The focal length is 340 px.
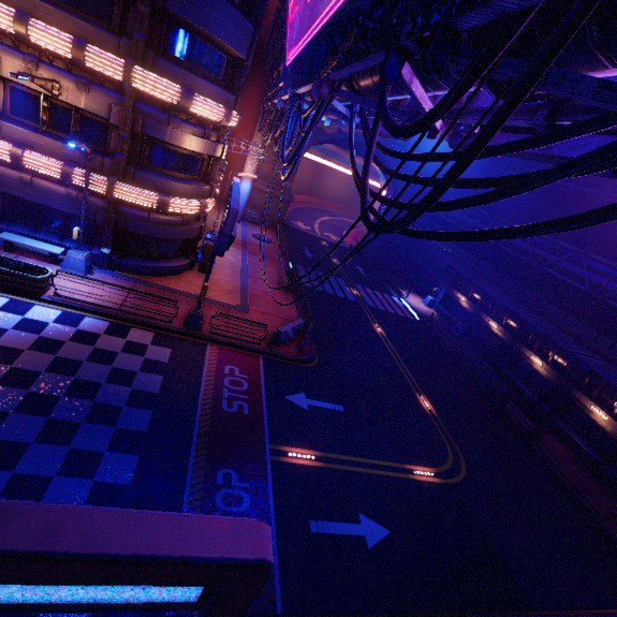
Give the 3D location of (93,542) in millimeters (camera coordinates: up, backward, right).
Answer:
(-1238, -1783, -1133)

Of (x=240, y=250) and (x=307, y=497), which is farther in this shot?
(x=240, y=250)

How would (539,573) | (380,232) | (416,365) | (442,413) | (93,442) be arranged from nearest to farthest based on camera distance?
(380,232) < (93,442) < (539,573) < (442,413) < (416,365)

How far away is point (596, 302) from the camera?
2236 cm

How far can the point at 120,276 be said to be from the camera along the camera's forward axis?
17919 millimetres

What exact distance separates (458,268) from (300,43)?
2358cm

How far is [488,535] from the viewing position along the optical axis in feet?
42.1

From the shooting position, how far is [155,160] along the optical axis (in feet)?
55.5

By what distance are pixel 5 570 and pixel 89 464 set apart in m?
9.49

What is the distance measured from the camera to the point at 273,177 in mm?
37798

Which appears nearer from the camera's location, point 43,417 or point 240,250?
point 43,417

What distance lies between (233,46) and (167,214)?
8.29 metres

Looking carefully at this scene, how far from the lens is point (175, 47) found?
49.3 ft

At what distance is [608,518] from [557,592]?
753 centimetres

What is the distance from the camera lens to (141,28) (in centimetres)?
1379

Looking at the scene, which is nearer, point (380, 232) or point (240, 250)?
point (380, 232)

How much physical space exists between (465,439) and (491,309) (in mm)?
16055

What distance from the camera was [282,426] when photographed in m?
13.5

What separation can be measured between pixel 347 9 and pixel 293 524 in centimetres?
1222

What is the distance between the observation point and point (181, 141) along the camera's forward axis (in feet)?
53.7

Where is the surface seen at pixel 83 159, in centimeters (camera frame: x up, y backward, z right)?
(673, -1563, -1019)

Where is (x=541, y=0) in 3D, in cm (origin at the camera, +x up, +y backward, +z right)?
(193, -220, 146)

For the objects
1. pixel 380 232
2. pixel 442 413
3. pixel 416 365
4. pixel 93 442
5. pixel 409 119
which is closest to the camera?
pixel 380 232
